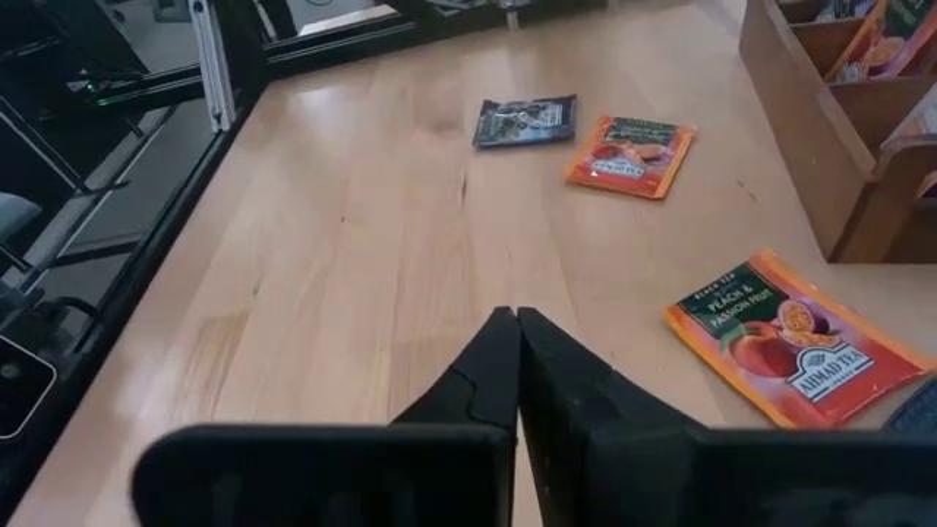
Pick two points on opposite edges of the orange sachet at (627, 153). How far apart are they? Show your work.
True size ≈ 6.2 cm
Edges: (585, 145), (680, 164)
Apparent size = sqrt((680 - 585)^2 + (164 - 145)^2) = 97 px
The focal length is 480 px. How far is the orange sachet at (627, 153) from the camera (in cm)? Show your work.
Distance from the camera = focal length * true size / apparent size = 480 * 6.2 / 97 = 30.7 cm
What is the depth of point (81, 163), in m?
2.391
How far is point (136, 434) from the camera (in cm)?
24.0
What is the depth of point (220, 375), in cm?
25.6
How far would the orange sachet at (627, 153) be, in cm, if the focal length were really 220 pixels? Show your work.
Distance from the camera = focal length * true size / apparent size = 220 * 6.2 / 97 = 14.1 cm
